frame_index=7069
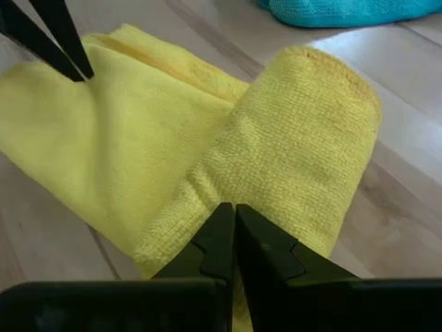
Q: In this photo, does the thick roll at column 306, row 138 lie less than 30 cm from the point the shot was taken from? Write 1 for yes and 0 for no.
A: 1
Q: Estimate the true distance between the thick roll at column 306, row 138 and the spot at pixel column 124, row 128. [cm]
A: 8.5 cm
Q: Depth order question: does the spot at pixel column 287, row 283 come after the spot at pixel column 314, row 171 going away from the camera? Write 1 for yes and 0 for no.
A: 0
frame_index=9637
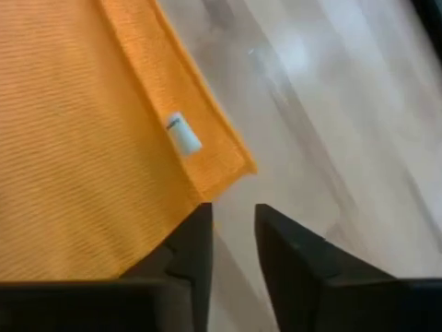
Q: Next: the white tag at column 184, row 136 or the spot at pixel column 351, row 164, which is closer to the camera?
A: the white tag at column 184, row 136
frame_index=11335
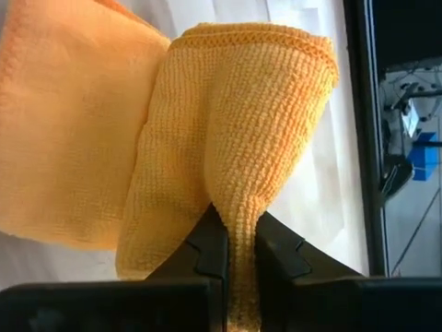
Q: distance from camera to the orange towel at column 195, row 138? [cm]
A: 10.9 cm
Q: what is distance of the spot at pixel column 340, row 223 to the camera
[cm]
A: 33.0 cm
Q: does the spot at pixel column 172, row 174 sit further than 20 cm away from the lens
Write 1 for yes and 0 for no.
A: 0
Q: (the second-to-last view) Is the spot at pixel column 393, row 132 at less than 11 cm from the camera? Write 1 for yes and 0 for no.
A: 0
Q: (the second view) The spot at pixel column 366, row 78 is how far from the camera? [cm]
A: 24.2 cm
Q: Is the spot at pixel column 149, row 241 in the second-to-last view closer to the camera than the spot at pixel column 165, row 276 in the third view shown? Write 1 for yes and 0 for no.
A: 0
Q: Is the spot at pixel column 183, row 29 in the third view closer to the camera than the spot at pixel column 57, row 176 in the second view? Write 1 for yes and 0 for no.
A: 0
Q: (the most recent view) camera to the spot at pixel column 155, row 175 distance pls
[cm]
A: 10.8 cm
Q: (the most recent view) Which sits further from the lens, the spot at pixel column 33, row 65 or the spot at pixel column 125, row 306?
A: the spot at pixel column 33, row 65
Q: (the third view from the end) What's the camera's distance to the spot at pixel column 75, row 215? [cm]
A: 14.4 cm
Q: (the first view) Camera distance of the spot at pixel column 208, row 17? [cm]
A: 21.7 cm
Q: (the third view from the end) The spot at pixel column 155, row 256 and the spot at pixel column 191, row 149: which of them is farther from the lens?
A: the spot at pixel column 191, row 149
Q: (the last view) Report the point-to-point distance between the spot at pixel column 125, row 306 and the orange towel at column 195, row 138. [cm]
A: 7.9 cm
